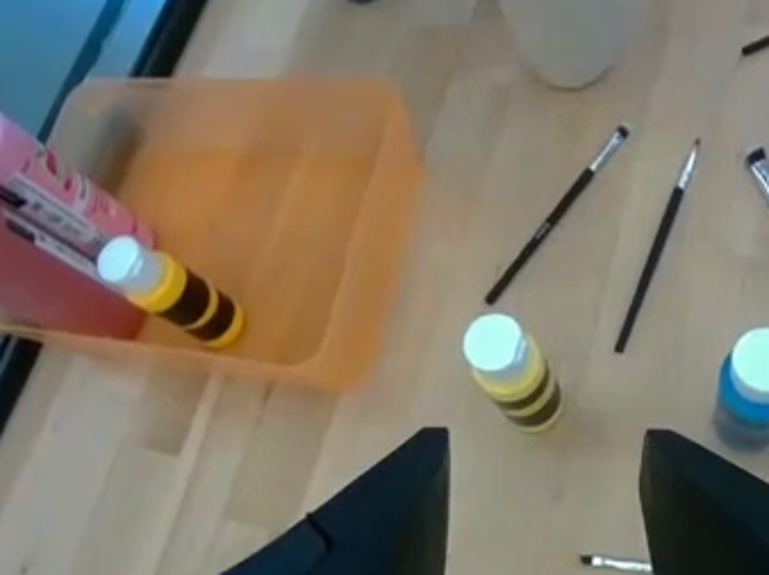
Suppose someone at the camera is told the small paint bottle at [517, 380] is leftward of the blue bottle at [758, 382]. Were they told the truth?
Yes
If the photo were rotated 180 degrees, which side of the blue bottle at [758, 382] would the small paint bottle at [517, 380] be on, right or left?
Right
